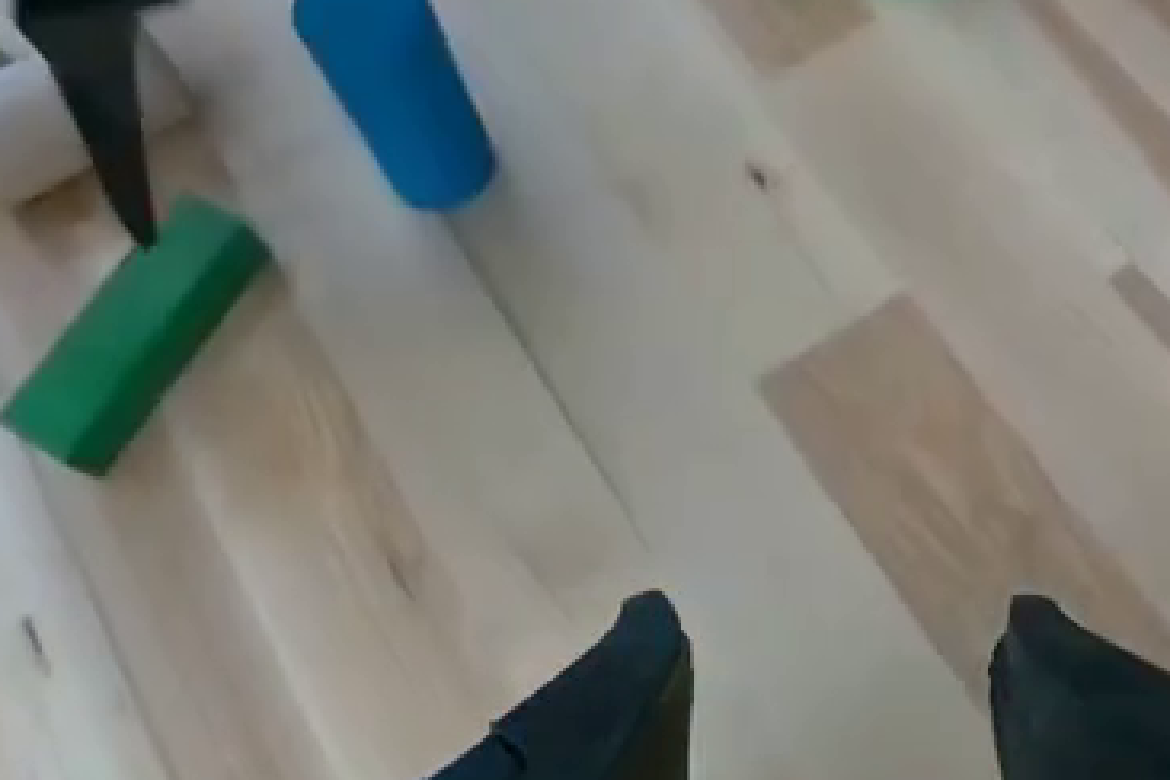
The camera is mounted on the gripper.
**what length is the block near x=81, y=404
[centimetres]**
7.4

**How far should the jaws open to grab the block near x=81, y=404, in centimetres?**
2.8

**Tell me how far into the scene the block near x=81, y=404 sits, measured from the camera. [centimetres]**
25.1

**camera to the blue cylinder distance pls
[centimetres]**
22.3

